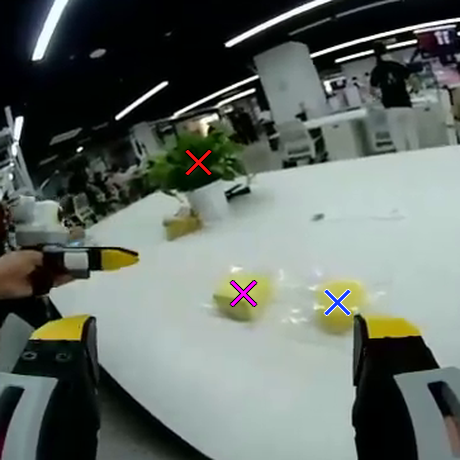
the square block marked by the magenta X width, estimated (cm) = 9.6
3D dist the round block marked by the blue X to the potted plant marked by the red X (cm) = 70.6
